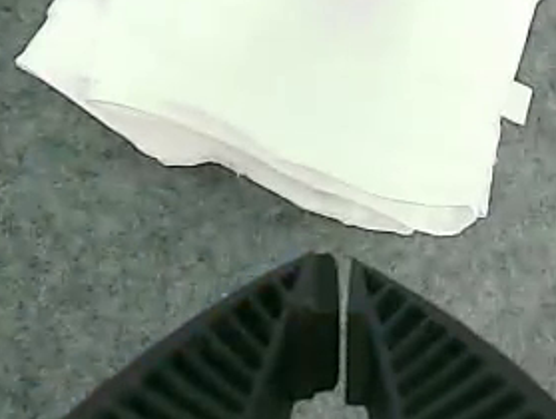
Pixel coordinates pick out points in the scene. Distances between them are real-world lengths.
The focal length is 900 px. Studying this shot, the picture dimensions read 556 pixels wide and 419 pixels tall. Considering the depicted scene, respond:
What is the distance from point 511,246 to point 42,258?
163 mm

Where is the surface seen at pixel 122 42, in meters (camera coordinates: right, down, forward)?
(-0.048, -0.052, 0.284)

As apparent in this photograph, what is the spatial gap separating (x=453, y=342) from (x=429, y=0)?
216mm

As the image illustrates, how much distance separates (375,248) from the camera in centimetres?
31.9

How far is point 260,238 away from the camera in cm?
31.0

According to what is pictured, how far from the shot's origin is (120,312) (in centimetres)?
29.8

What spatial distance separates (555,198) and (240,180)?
12.1cm

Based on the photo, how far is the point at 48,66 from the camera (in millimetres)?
288

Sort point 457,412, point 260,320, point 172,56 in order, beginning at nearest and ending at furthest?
point 457,412, point 260,320, point 172,56

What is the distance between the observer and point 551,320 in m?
0.330

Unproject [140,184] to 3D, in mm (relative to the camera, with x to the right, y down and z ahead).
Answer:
(-45, -8, 304)

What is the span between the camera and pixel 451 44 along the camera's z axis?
306mm

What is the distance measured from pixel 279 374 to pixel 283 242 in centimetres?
19.5

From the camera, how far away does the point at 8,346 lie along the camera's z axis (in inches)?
11.47

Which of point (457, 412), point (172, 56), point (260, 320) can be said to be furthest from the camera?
point (172, 56)

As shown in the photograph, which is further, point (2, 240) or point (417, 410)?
point (2, 240)

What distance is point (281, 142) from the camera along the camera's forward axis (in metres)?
0.289

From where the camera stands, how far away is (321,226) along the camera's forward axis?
0.315 meters

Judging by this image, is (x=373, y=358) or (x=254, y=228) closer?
(x=373, y=358)

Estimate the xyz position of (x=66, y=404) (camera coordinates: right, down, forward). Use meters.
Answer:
(-0.064, 0.059, 0.293)

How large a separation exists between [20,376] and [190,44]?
11.3cm

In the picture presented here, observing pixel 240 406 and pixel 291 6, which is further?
pixel 291 6

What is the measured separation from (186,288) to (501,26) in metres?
0.141
